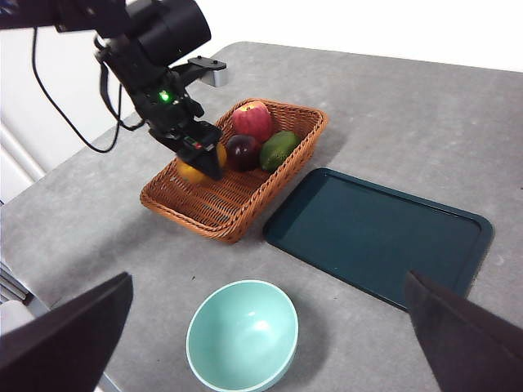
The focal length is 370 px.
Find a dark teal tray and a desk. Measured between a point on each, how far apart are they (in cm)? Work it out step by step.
Dark teal tray: pixel (376, 233), depth ≈ 49.1 cm
Desk: pixel (391, 106), depth ≈ 67.9 cm
Difference in the image plane ≈ 22.9 cm
Depth difference = 67.9 - 49.1 = 18.8 cm
Distance = √(difference in the image plane² + depth difference²) = √(22.9² + 18.8²) = 29.6 cm
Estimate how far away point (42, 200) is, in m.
0.72
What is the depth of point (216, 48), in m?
1.11
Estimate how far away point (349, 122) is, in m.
0.68
